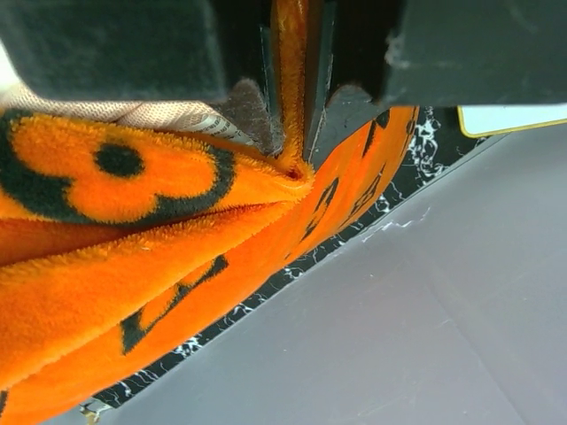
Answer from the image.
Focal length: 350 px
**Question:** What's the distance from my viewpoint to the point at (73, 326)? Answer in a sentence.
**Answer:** Seen from the camera, the point at (73, 326) lies at a depth of 0.093 metres.

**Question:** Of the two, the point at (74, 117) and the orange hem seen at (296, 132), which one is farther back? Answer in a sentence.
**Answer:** Of the two, the point at (74, 117) and the orange hem seen at (296, 132), the farther is the orange hem seen at (296, 132).

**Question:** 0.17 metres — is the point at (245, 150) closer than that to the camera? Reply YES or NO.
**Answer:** YES

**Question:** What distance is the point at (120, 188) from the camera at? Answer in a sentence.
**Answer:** In camera coordinates, the point at (120, 188) has a depth of 0.100 metres.

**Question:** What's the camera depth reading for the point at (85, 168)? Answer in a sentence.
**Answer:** The depth of the point at (85, 168) is 0.096 metres.

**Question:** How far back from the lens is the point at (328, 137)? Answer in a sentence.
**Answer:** Relative to the camera, the point at (328, 137) sits at a depth of 0.099 metres.

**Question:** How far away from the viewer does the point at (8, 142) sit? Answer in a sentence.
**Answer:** The estimated depth of the point at (8, 142) from the camera is 0.088 metres.

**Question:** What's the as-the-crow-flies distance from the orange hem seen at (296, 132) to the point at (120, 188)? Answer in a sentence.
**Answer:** The distance of the orange hem seen at (296, 132) from the point at (120, 188) is about 0.056 metres.

